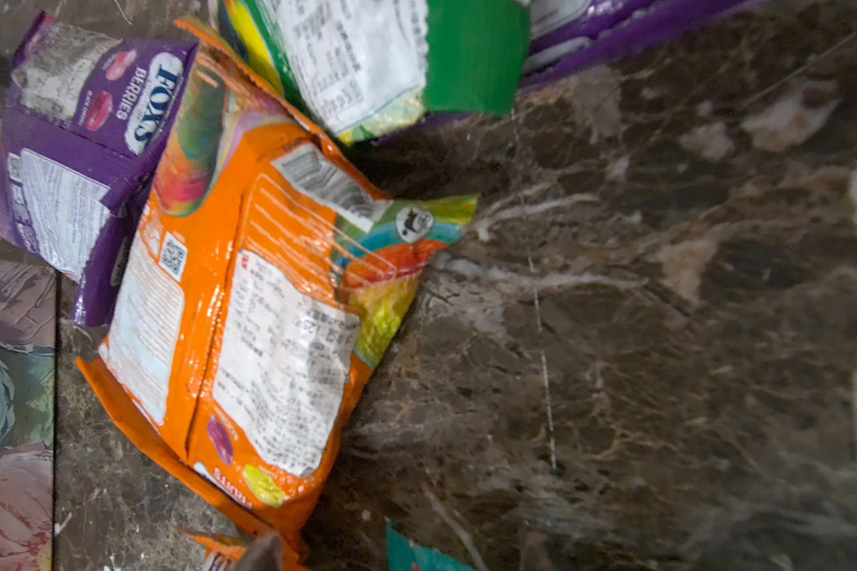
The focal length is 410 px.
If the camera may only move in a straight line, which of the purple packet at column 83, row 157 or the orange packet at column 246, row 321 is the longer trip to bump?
The purple packet

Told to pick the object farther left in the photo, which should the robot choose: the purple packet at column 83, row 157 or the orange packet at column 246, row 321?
The purple packet

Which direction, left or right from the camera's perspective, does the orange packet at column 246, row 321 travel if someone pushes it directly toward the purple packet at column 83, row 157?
Left

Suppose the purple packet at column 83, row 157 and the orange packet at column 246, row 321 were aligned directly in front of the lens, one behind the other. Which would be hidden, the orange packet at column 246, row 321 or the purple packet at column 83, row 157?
The purple packet

